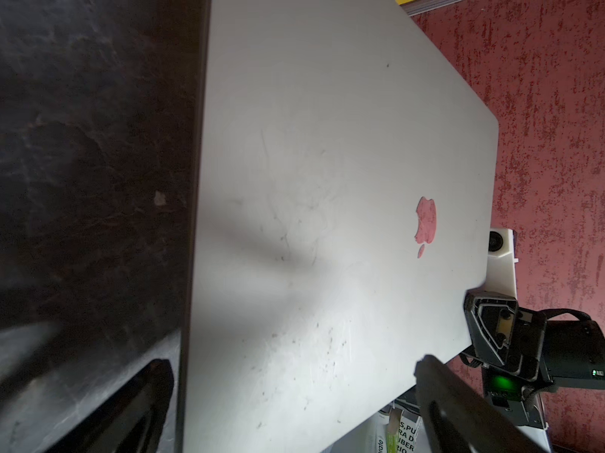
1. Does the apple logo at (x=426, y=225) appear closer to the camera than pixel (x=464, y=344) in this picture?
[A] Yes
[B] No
A
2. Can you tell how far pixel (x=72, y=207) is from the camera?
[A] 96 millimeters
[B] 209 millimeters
A
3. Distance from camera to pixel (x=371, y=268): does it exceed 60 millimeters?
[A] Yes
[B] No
A
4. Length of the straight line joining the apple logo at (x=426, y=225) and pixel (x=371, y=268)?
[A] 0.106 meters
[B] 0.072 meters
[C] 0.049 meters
B
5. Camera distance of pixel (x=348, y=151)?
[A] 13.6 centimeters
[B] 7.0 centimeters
A
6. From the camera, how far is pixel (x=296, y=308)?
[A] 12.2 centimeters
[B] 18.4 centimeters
A
